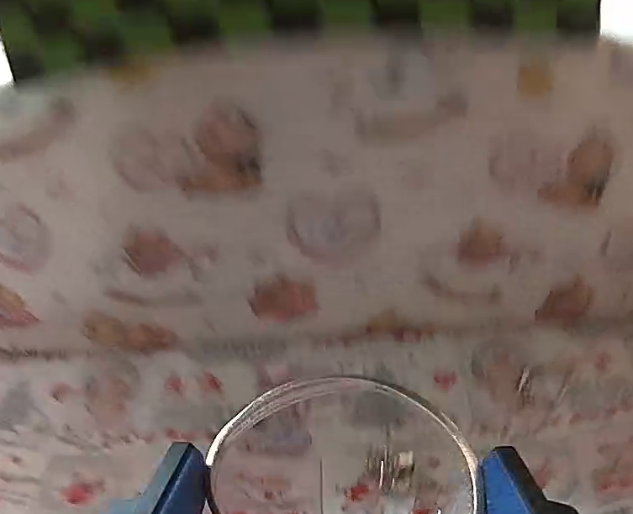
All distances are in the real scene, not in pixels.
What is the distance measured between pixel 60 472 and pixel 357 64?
19.0cm

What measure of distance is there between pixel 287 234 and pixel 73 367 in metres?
0.126

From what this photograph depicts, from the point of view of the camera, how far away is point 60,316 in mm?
216

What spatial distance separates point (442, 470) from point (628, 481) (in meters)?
0.078

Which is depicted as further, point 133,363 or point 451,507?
point 133,363

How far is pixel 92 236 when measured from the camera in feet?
0.625

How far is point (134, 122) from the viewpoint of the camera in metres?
0.163

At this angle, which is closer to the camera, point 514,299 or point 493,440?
point 493,440

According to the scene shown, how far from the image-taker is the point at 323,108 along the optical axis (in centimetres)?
16.6

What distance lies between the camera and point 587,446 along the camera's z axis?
0.585 feet

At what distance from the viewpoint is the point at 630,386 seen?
0.199 meters

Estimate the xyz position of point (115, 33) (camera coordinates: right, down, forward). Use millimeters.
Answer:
(-54, -62, 124)

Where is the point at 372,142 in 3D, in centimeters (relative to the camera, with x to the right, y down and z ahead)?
(1.9, -4.0, 17.4)

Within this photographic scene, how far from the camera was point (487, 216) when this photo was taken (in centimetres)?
19.4

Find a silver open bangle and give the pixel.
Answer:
(333, 387)

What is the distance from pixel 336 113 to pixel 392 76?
0.022 m

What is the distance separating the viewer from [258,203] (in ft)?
0.615

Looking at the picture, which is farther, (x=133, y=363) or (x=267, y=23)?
(x=133, y=363)
